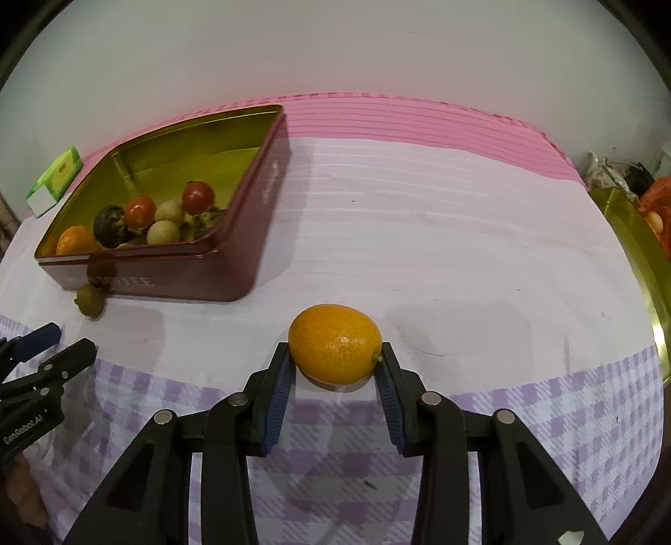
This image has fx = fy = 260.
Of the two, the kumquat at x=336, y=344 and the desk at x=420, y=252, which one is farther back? desk
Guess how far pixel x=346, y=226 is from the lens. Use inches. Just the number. 6.8
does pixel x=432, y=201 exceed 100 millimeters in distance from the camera yes
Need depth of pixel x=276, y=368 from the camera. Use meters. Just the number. 0.095
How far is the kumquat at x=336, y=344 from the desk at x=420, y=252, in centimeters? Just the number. 9.3
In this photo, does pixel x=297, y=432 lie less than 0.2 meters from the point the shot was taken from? yes
